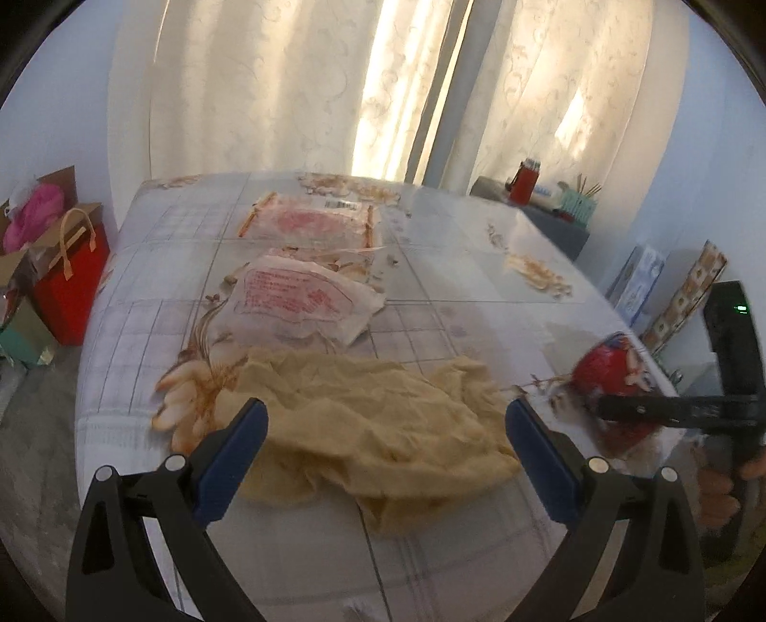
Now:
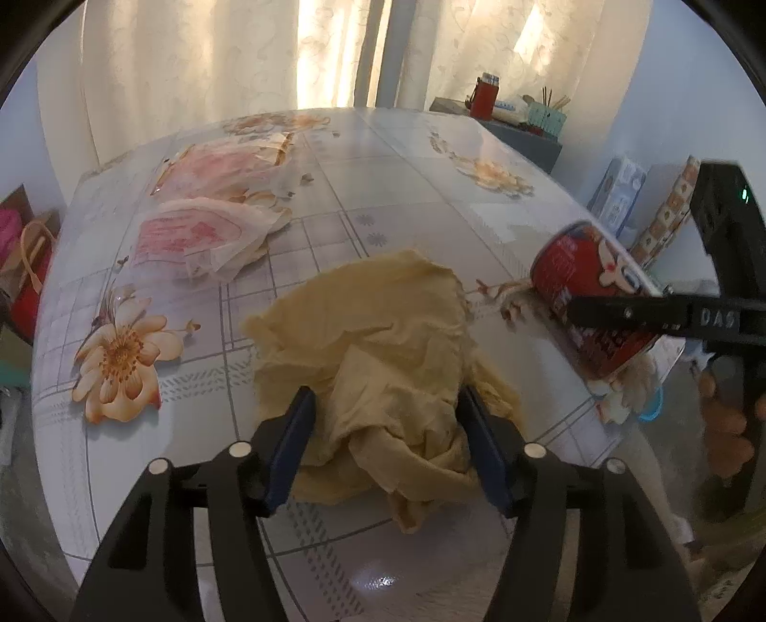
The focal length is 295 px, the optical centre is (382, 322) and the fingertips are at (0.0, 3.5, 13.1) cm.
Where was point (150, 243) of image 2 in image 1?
[261, 295]
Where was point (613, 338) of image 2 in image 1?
[630, 426]
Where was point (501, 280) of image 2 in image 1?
[549, 375]
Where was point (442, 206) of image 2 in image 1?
[503, 305]
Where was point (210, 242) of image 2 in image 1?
[326, 311]
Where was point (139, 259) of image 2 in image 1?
[250, 308]
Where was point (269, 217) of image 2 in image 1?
[375, 298]
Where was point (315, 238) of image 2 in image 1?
[408, 323]
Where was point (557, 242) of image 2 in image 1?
[597, 349]
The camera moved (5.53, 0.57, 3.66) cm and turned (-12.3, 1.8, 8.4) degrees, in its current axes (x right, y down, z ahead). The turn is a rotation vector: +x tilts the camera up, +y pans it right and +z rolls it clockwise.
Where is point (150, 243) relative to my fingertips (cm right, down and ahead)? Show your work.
Same point in image 1: (261, 295)
Lens distortion: too large to triangulate
Depth by eye ≈ 13.6 cm
Right of the camera ≈ -14.5 cm
Down from the camera ≈ -4.9 cm
Offset = (right, down, depth) - fingertips = (-14.5, -4.9, 13.6) - (0.0, 3.5, 13.1) = (-14.5, -8.4, 0.5) cm
Between the fingers? no
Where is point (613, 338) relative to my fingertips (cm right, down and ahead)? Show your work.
Same point in image 1: (630, 426)
Lens distortion: too large to triangulate
Depth by eye ≈ 12.2 cm
Right of the camera ≈ 12.4 cm
Down from the camera ≈ 0.9 cm
Offset = (right, down, depth) - fingertips = (12.4, 0.9, 12.2) - (0.0, 3.5, 13.1) = (12.4, -2.6, -0.9) cm
Between the fingers? no
